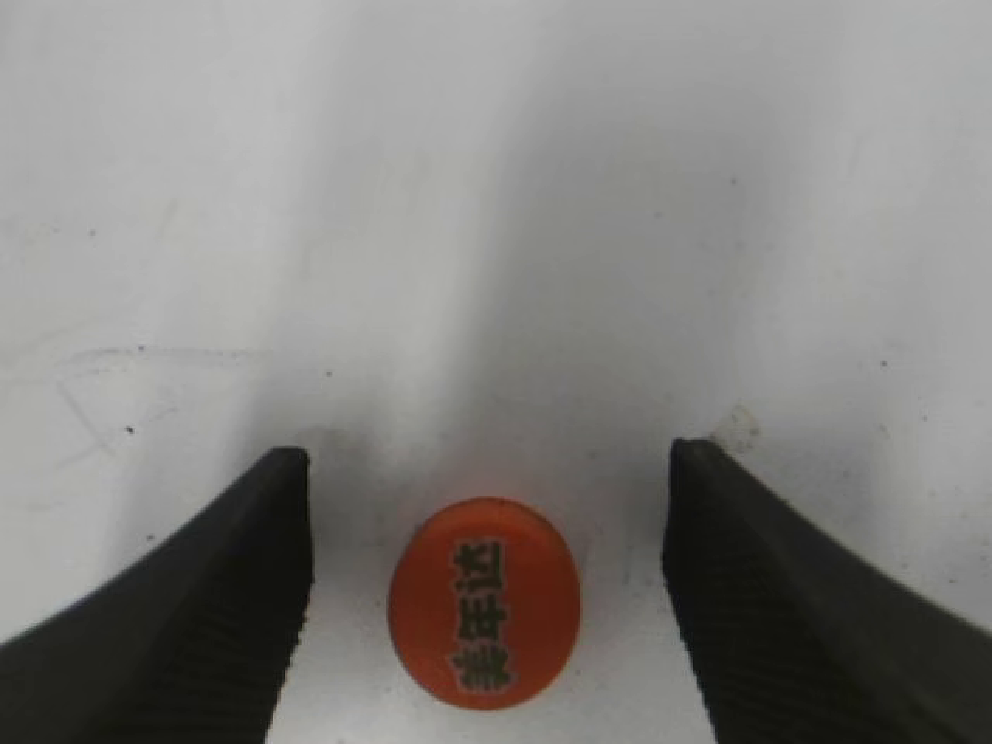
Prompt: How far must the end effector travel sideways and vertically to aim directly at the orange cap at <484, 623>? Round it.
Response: left 0 centimeters / down 1 centimeter

